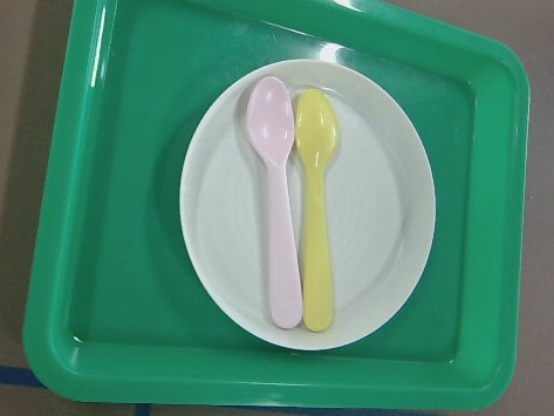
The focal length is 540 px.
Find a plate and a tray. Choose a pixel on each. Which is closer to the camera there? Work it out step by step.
Plate: at (378, 218), depth ≈ 37.8 cm
Tray: at (79, 243), depth ≈ 31.8 cm
Depths: 31.8 < 37.8
Closer to the camera: tray
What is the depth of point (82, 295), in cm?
31.8
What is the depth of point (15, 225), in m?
0.32
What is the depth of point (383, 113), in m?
0.38
